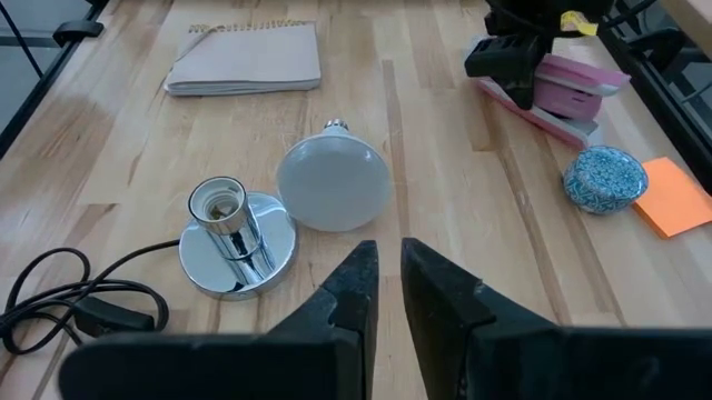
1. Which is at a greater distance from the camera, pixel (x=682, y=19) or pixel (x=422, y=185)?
pixel (x=682, y=19)
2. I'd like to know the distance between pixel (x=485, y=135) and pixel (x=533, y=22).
about 11.3 centimetres
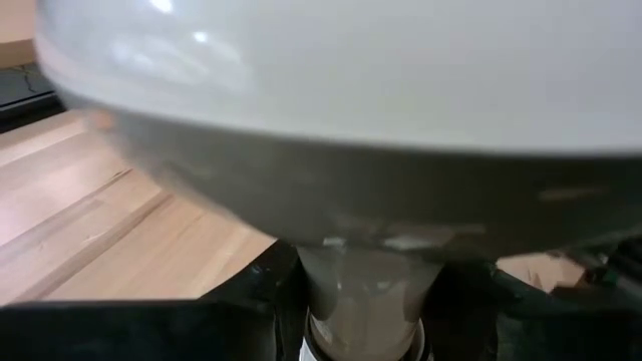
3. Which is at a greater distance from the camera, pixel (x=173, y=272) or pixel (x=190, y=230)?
pixel (x=190, y=230)
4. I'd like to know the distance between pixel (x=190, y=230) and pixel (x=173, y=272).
about 3.6 centimetres
